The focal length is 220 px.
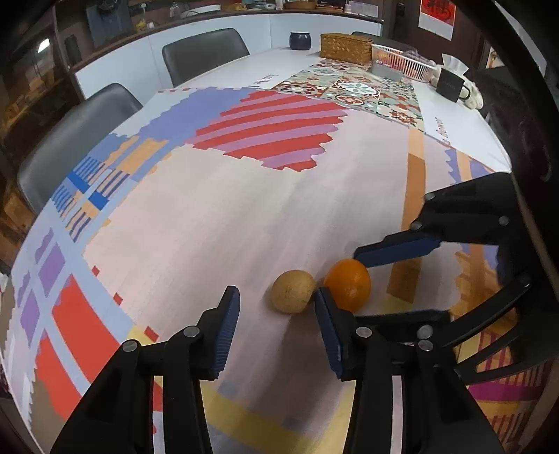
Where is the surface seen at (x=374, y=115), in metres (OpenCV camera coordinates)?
(0.150, -0.190, 0.269)

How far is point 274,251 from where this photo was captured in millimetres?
161

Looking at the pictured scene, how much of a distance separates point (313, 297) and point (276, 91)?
1.178ft

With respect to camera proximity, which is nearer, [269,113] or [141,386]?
[141,386]

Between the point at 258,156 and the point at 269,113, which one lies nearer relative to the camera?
the point at 258,156

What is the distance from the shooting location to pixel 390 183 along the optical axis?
0.194 meters

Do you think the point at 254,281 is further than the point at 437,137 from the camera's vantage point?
No

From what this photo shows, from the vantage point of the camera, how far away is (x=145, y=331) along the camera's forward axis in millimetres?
129

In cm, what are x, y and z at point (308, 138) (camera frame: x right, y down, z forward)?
(3.8, -11.9, 23.6)

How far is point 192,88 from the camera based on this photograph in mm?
378

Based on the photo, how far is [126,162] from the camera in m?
0.244

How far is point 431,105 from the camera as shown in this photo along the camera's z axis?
1.106 ft

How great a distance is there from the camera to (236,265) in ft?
0.511

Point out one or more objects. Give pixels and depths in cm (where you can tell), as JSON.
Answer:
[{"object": "white basket", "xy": [401, 63]}, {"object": "small tan round fruit", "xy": [292, 291], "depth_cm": 12.1}, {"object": "wicker basket", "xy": [346, 49]}, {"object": "dark mug", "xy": [450, 86]}]

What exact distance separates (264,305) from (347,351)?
0.078 meters

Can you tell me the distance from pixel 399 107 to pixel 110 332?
20.92 inches

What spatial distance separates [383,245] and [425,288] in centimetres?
6.3

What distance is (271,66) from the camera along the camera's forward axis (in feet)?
1.468
